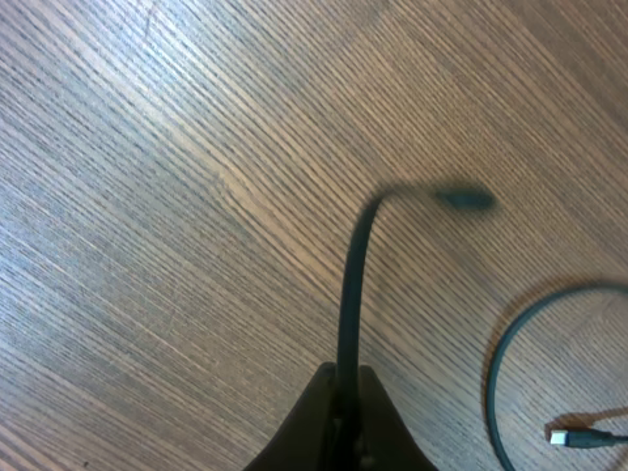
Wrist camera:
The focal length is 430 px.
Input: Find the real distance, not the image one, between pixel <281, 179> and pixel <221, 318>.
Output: roughly 2.4 inches
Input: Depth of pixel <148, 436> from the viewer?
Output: roughly 7.1 inches
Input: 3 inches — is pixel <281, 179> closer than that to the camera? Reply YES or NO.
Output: NO
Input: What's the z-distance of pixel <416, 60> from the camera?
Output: roughly 6.5 inches
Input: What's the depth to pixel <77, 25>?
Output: roughly 6.2 inches
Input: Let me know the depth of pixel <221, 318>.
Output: roughly 6.9 inches
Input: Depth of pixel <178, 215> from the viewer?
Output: roughly 6.6 inches
